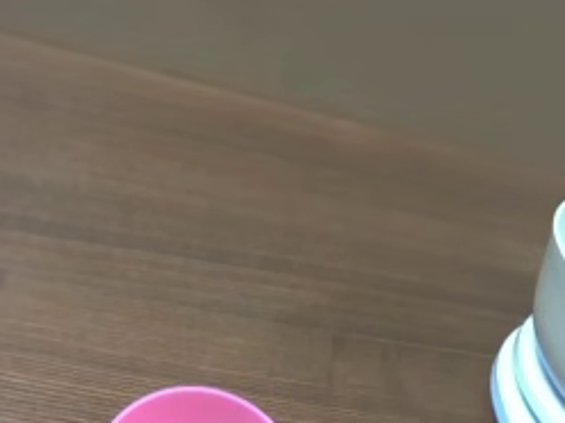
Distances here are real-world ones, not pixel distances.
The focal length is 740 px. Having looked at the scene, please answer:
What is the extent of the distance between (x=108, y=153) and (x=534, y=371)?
29.3cm

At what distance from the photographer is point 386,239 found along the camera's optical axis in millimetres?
478

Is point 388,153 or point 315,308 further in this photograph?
point 388,153

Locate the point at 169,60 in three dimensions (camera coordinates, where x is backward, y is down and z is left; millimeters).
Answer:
(-606, -121, 88)

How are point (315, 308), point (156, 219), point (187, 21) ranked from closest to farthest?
point (315, 308)
point (156, 219)
point (187, 21)

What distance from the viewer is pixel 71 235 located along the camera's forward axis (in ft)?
1.33

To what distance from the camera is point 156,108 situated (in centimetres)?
55.3

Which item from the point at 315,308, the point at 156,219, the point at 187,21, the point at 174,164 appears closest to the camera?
the point at 315,308

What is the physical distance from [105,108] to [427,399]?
1.009 feet

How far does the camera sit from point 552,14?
22.47 inches

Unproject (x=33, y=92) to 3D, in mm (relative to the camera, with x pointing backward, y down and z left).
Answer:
(-526, -82, 168)

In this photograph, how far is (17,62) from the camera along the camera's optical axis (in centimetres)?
56.0

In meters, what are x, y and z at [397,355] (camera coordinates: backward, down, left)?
(-0.383, 0.076, -0.061)

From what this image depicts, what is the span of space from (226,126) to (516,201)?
0.23 meters

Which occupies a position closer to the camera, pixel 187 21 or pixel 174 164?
pixel 174 164

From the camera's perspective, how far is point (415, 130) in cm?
63.0

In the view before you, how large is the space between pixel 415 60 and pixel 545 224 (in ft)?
0.56

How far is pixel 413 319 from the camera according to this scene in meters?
0.41

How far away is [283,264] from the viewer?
426 mm

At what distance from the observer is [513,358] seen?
36.4 cm

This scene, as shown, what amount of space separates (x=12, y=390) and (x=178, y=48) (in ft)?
1.16

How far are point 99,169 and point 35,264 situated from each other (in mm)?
103

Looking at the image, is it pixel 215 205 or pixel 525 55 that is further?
pixel 525 55
